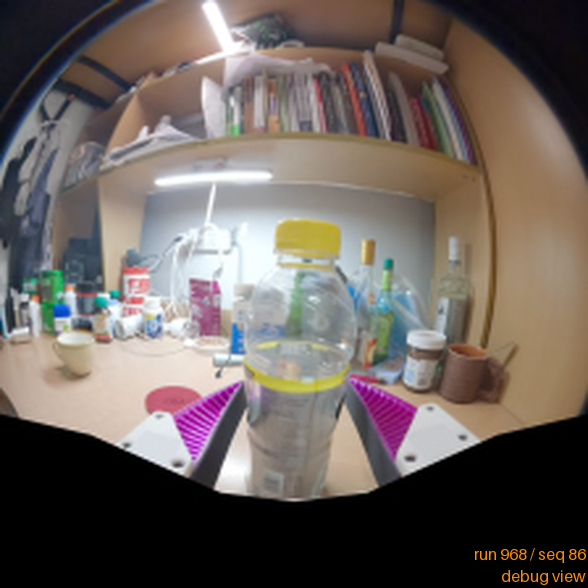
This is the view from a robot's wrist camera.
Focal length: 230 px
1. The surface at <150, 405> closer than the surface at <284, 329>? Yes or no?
No
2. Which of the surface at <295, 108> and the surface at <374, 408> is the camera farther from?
The surface at <295, 108>.
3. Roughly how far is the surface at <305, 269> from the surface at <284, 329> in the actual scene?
I get 0.031 m.
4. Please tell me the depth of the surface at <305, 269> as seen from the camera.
It's about 0.112 m away.
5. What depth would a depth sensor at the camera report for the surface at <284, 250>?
Looks like 0.114 m.
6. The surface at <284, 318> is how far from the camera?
Looks like 0.104 m.
